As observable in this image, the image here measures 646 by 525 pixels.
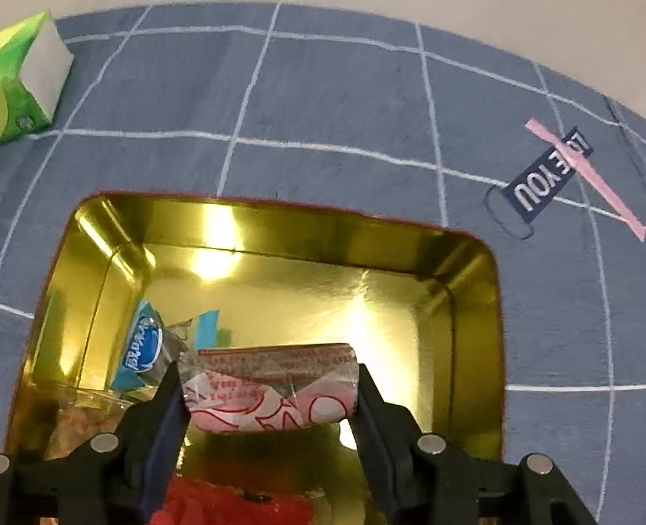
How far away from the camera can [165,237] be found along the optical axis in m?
0.168

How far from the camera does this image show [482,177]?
220 millimetres

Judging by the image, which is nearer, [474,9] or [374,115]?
[374,115]

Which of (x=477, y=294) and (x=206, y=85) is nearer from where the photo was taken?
(x=477, y=294)

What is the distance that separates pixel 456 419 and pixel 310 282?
9.4 centimetres

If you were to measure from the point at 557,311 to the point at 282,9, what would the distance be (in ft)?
1.027

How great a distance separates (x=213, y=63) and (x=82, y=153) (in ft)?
0.373

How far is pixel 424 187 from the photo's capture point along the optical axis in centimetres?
21.1

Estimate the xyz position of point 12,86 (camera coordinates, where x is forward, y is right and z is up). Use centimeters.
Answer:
(16.0, -19.1, 11.6)

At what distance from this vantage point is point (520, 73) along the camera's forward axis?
28.1 centimetres

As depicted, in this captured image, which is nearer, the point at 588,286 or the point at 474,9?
the point at 588,286

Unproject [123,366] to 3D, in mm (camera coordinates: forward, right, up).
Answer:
(135, -80, -43)

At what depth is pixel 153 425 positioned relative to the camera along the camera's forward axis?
0.077 metres

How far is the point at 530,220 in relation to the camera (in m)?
0.212

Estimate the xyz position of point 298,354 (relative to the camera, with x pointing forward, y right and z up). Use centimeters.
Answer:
(10.5, -0.6, -2.6)

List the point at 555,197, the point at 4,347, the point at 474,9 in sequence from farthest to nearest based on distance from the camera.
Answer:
the point at 474,9 > the point at 555,197 > the point at 4,347

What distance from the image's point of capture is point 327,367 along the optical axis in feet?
0.334

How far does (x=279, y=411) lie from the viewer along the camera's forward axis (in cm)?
9.9

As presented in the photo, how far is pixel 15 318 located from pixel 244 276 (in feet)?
0.425

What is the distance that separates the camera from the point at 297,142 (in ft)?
0.704

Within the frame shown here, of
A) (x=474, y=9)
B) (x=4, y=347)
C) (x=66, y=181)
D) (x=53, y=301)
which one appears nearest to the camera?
(x=53, y=301)

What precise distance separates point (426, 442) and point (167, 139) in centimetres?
21.0

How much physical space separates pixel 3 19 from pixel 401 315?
0.522 m
